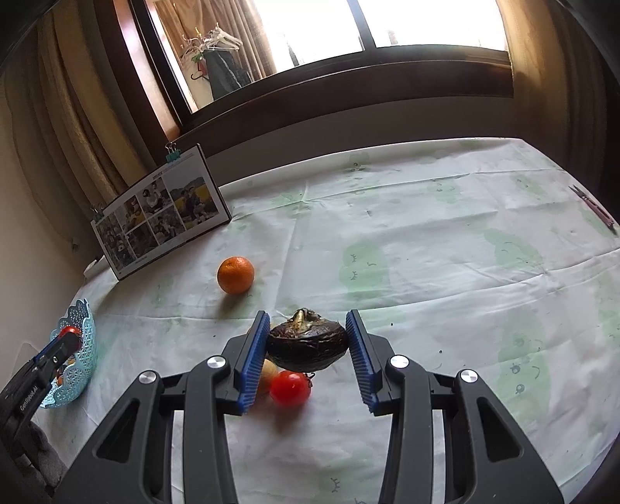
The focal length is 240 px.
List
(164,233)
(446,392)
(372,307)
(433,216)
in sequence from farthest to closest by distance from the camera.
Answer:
(164,233) → (433,216) → (372,307) → (446,392)

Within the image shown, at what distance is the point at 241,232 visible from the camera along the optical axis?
0.335 m

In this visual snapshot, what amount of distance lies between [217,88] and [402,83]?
1.378m

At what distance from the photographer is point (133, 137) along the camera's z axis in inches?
24.96

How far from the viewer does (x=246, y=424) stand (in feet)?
0.448

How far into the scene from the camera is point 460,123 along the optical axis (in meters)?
0.509

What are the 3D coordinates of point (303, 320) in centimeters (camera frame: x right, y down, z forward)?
(-0.2, 3.1, 11.2)

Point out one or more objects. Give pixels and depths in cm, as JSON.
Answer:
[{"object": "dry stem", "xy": [302, 320], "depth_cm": 11.1}, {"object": "small shiny red cherry tomato", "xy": [290, 388], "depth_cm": 13.1}, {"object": "small tan round fruit", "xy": [269, 374], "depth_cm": 14.9}]

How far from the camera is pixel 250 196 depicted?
41.7 cm

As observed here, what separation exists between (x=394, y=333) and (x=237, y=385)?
123 mm

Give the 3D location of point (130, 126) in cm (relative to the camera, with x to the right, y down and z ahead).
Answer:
(-66.2, -48.6, 60.7)

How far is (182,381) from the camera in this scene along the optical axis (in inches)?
2.60

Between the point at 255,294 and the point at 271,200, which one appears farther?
the point at 271,200

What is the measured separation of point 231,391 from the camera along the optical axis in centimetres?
6.4

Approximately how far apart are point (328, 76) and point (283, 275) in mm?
578

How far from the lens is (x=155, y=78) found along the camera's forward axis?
56.4 centimetres

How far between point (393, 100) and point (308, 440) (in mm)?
720

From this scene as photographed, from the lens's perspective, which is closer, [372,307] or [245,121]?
[372,307]
